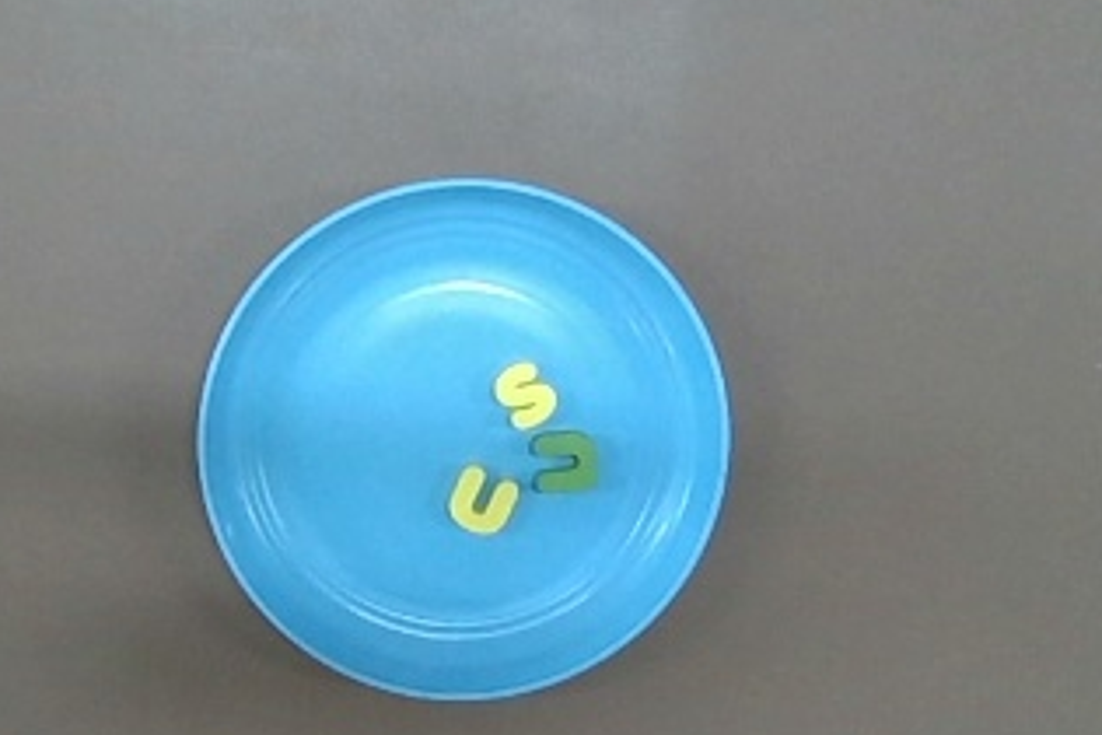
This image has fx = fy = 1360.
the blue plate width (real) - 20cm
